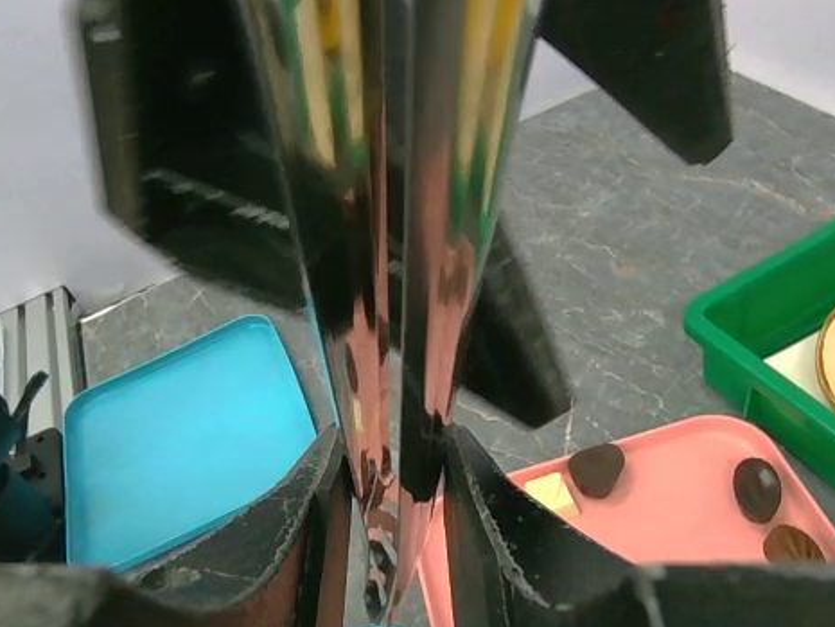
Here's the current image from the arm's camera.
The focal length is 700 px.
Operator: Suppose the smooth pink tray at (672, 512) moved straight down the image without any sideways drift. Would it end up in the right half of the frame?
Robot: Yes.
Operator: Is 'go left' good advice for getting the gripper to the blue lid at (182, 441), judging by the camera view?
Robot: Yes.
